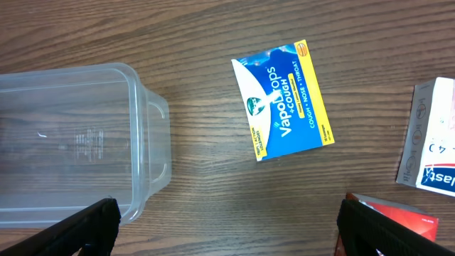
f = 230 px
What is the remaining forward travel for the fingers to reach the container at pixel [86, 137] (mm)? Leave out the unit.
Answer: 193
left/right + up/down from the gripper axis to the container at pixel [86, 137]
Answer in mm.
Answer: 183 left and 66 down
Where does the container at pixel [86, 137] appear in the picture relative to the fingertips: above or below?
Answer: above
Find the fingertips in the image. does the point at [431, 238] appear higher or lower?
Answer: lower
